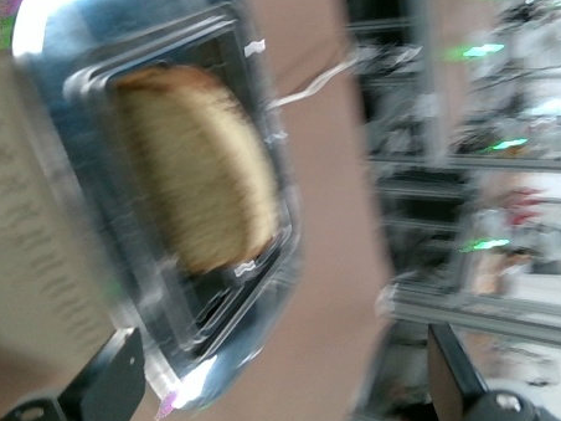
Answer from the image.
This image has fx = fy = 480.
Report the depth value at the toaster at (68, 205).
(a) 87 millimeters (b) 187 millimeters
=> (b) 187 millimeters
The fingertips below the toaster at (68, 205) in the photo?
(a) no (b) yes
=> (b) yes
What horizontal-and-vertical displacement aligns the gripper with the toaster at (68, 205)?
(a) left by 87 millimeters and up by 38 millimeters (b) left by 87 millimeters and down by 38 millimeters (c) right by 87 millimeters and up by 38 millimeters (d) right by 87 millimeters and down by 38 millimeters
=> (a) left by 87 millimeters and up by 38 millimeters
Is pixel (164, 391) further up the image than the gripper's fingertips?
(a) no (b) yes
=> (a) no
